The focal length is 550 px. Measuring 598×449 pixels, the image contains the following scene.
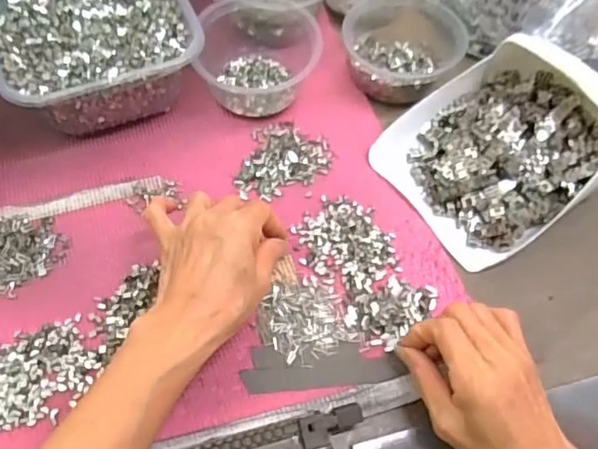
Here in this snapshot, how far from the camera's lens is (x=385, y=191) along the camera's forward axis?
0.491 metres

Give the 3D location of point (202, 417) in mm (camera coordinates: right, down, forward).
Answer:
(-68, 135, 375)

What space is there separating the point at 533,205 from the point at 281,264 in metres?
0.211

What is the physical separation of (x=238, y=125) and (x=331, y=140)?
0.286 feet

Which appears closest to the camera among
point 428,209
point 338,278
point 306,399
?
point 306,399

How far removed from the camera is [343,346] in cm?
40.9

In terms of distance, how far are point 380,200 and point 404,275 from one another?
0.074 meters

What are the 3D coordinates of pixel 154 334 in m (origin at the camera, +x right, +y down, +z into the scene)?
(-0.086, 0.065, 0.319)

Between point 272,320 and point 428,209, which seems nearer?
point 272,320

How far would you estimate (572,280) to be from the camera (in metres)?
0.470

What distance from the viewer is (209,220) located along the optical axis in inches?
14.38

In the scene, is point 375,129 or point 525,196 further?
point 375,129

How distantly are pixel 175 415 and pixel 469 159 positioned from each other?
0.313 m

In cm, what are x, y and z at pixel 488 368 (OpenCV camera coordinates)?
(11.5, 8.8, 33.9)

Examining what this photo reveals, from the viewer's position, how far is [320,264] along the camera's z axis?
44.3cm

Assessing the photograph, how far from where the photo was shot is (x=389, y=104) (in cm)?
55.0

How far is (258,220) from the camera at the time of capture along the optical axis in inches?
15.06

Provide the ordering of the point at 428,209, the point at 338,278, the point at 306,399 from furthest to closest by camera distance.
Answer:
the point at 428,209, the point at 338,278, the point at 306,399

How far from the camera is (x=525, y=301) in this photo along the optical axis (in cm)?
45.8

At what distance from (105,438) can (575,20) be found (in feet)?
1.925

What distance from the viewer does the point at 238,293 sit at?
349mm

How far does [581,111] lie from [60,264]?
0.455 metres
